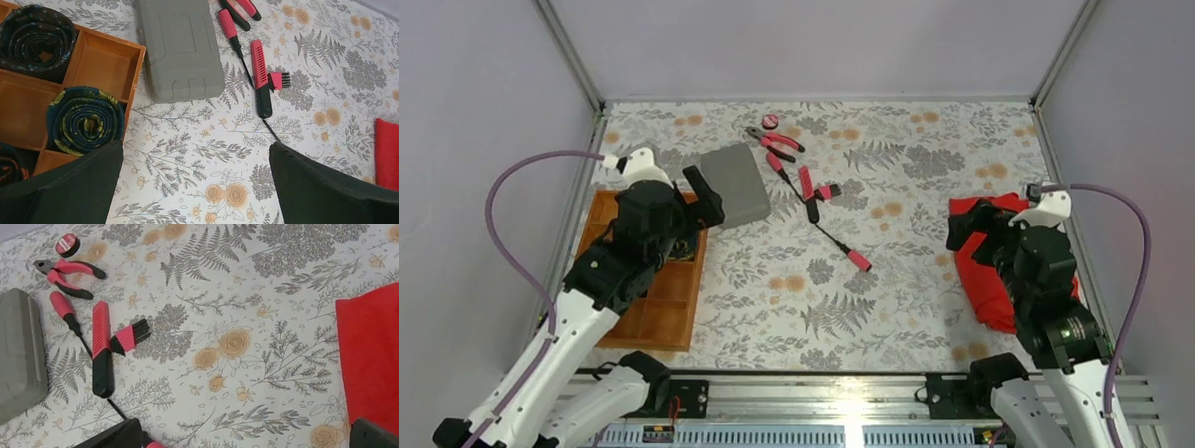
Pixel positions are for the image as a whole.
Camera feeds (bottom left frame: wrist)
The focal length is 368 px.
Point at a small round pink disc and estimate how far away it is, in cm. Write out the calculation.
Location: (67, 245)
Endpoints: (59, 254), (76, 236)
Apparent size = sqrt((76 - 59)**2 + (254 - 236)**2) = 25 px
Actual size ~ 4.1 cm
Depth = focal length * actual size / apparent size = 368 * 4.1 / 25 = 60.4 cm
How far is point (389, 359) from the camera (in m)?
0.363
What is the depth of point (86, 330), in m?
0.544
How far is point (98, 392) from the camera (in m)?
0.471
